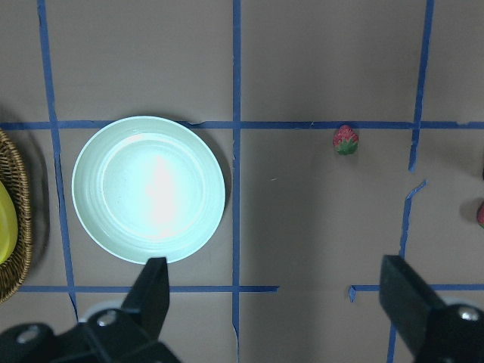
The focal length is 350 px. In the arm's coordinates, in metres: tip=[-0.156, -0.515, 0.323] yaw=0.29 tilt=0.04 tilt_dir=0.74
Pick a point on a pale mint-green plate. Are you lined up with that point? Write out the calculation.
Pale mint-green plate: pixel (148, 189)
Spot straight below the gripper: (253, 164)
Error right in the picture ≈ -0.139 m
Error up in the picture ≈ -0.029 m
Picture right, in the arm's axes = (cos(yaw), sin(yaw)) = (cos(0.29), sin(0.29)) = (0.958, 0.286)
Picture up, in the arm's axes = (-sin(yaw), cos(yaw)) = (-0.286, 0.958)
Move = error right × picture right + error up × picture up = -0.139 × (0.958, 0.286) + (-0.029) × (-0.286, 0.958) = (-0.125, -0.068) m
Goal = tip + move = (-0.156, -0.515) + (-0.125, -0.068) = (-0.281, -0.583) m
Length of the move = √((-0.125)² + (-0.068)²) = 0.142 m
Lined up (within 0.02 m)? 0.142 ≥ 0.02, so no
